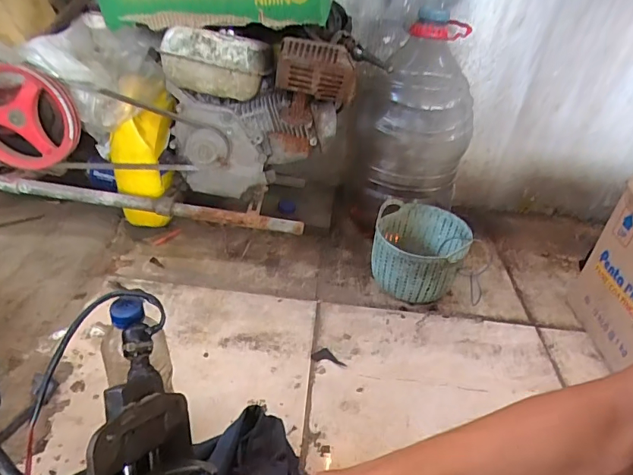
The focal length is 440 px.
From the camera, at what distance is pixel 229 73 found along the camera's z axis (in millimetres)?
786

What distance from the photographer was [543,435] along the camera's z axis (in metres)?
0.33

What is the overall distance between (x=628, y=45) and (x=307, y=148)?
722 mm

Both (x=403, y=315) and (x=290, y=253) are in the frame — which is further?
(x=290, y=253)

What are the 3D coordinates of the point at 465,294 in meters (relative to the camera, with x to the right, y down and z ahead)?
(0.292, 0.112, 0.869)

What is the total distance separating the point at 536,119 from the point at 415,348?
25.41 inches

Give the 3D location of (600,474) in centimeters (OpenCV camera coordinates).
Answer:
(20.1, 16.8, 31.4)

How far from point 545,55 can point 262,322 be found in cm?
82.0

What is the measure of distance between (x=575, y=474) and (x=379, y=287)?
54.5cm

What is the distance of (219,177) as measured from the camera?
0.88 metres

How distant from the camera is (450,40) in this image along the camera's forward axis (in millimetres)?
865

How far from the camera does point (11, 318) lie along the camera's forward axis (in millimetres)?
685

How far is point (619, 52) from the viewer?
3.113ft

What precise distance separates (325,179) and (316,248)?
26.5 cm

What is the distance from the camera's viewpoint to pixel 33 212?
95.7 centimetres

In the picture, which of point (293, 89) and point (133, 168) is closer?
point (293, 89)

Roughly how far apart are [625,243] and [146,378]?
0.75m

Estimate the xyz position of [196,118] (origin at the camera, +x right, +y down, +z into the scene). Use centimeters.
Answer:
(-22.2, -22.0, 82.4)

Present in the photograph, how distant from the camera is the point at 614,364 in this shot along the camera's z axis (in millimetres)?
730

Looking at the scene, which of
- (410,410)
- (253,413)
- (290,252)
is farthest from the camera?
(290,252)

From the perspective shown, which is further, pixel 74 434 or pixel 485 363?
pixel 485 363

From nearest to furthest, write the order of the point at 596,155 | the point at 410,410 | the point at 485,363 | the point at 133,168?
the point at 410,410 → the point at 485,363 → the point at 133,168 → the point at 596,155

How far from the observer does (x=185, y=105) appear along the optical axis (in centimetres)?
81.0
